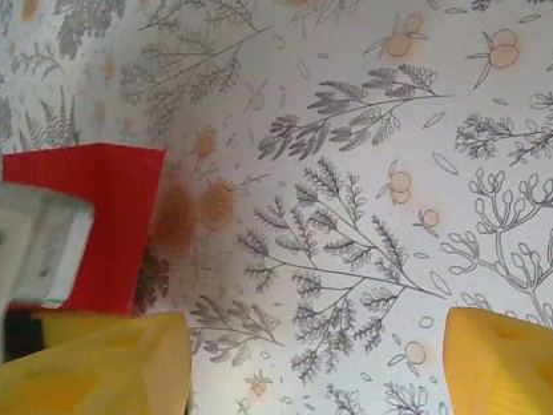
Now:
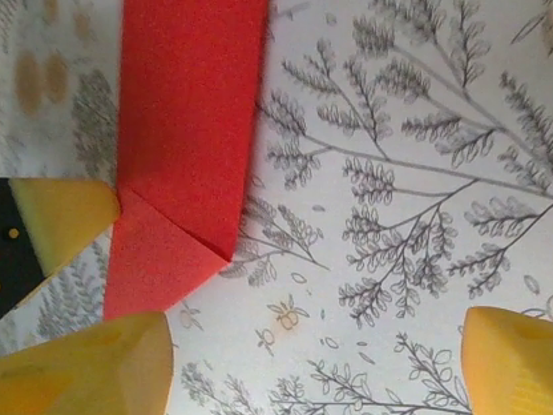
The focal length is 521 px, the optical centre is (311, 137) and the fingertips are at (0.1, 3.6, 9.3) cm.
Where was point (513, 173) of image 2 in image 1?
[382, 272]
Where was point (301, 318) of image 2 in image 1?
[267, 385]
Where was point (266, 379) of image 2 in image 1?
out of view
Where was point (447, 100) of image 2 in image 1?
[346, 231]
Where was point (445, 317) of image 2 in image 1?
[354, 368]
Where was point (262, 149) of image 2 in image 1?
[242, 267]
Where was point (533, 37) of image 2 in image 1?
[386, 195]
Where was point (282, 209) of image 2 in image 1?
[254, 307]
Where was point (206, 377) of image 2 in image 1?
out of view
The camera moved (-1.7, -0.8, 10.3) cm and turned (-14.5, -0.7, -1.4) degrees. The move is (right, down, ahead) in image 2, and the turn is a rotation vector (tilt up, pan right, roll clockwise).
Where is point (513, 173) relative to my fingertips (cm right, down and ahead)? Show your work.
Match in image 1: (382, 272)
Lens distortion: small
Without the rotation = (382, 272) rotated by (14.5, 0.7, 1.4) degrees = (384, 139)
Disparity in x = 384 - 513 = -129 px
Pixels from centre = 384 - 311 = 73 px
Depth = (focal length × move right - pixels from centre × move ahead) / disparity = (521 × (-1.7) - 73 × 10.3) / (-129) = (-885.7 - 751.9) / (-129) = -1637.6 / (-129) = 12.7 cm
Right of the camera = (x - centre x) × depth / focal length = (513 - 311) × 12.7 / 521 = 4.9 cm
Down from the camera = (y - centre y) × depth / focal length = (173 - 137) × 12.7 / 521 = 0.9 cm
From the fingertips = (right, down, depth) - fingertips = (4.9, 0.9, 12.7) - (0.1, 3.6, 9.3) = (4.8, -2.7, 3.4) cm
Between the fingers? no
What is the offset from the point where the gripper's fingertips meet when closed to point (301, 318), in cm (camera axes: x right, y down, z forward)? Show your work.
Match in image 1: (267, 385)
Lens distortion: small
Without the rotation = (267, 385) rotated by (14.5, 0.7, 1.4) degrees = (273, 237)
Disparity in y = 237 - 318 = -81 px
Pixels from centre = 237 - 137 = 100 px
Depth = (focal length × move down - pixels from centre × move ahead) / disparity = (521 × (-0.8) - 100 × 10.3) / (-81) = (-416.8 - 1030) / (-81) = -1446.8 / (-81) = 17.9 cm
Right of the camera = (x - centre x) × depth / focal length = (301 - 311) × 17.9 / 521 = -0.3 cm
Down from the camera = (y - centre y) × depth / focal length = (318 - 137) × 17.9 / 521 = 6.2 cm
From the fingertips = (right, down, depth) - fingertips = (-0.3, 6.2, 17.9) - (0.1, 3.6, 9.3) = (-0.4, 2.6, 8.6) cm
Between the fingers? no
